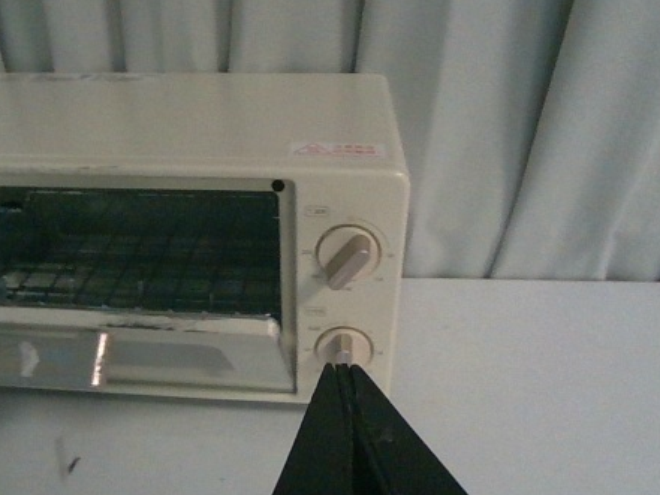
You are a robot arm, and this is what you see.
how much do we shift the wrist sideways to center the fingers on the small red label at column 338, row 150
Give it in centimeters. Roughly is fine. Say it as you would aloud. Three centimetres right
